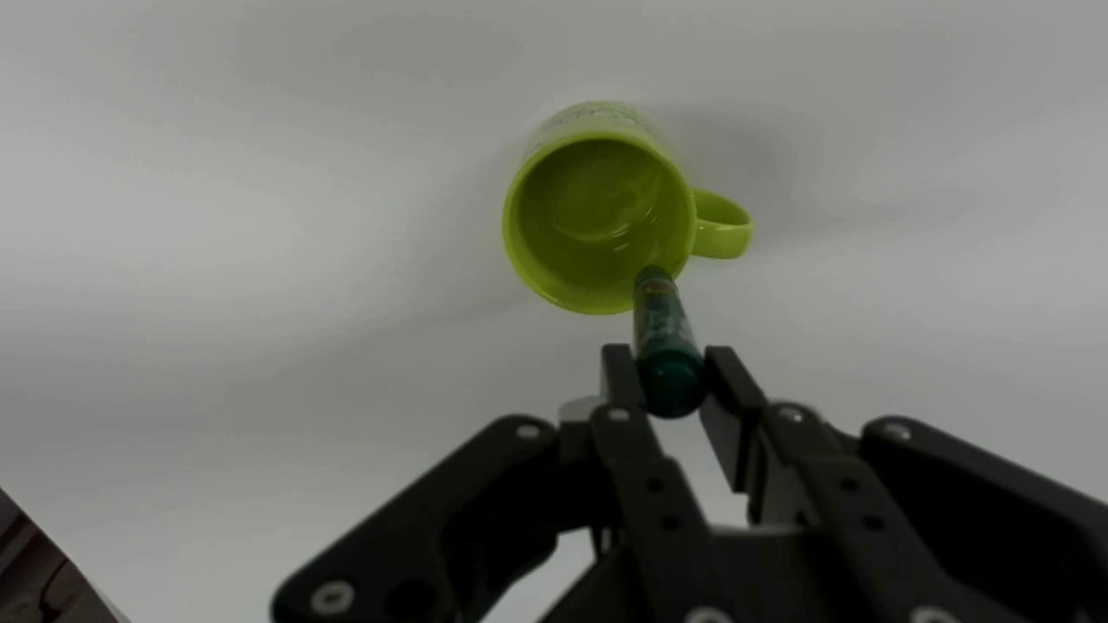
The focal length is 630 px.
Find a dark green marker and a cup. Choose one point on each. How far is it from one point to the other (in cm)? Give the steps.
Dark green marker: pixel (667, 356), depth ≈ 16.1 cm
Cup: pixel (606, 210), depth ≈ 35.3 cm
Offset in the image plane ≈ 6.8 cm
Depth offset = 35.3 - 16.1 = 19.2 cm
Straight-line distance = √(offset in the image plane² + depth offset²) = √(6.8² + 19.2²) = 20.4 cm
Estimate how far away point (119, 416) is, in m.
0.456
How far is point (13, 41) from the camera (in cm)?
33.9
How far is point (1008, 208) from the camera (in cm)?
36.3
